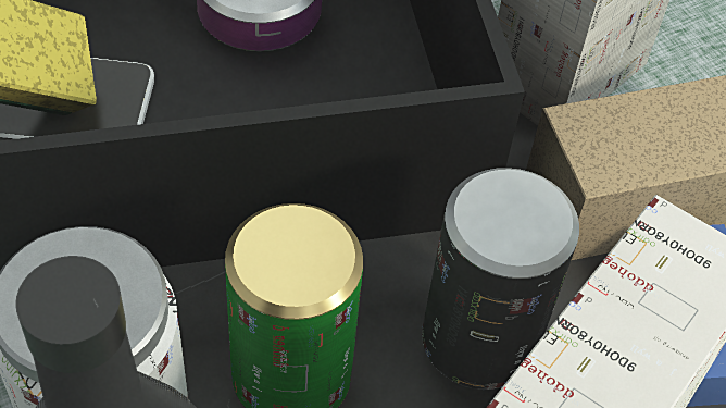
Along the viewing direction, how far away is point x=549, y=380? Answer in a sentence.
Seen from the camera, point x=549, y=380 lies at a depth of 49.7 cm.
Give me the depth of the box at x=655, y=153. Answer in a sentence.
The box at x=655, y=153 is at a depth of 70.3 cm.
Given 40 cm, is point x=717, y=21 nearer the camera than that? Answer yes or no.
No
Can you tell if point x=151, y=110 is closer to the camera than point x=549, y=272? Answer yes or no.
No
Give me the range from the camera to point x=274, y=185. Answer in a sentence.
From where the picture was taken, point x=274, y=185 is about 67.2 cm away.
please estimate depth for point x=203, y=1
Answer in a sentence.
Seen from the camera, point x=203, y=1 lies at a depth of 79.9 cm.
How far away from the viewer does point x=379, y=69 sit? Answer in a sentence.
Relative to the camera, point x=379, y=69 sits at a depth of 81.2 cm.
